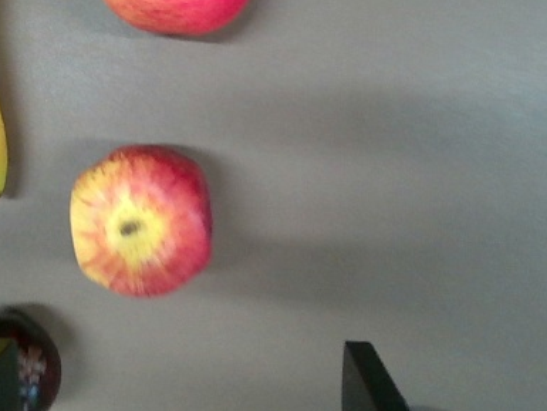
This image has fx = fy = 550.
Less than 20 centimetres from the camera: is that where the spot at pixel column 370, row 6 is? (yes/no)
No
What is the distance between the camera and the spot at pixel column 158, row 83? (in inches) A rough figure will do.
11 inches
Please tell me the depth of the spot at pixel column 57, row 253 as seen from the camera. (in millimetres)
298 millimetres
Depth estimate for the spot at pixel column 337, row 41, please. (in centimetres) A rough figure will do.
29 centimetres
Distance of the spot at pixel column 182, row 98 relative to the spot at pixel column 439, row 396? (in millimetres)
222 millimetres
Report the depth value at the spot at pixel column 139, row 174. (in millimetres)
236 millimetres
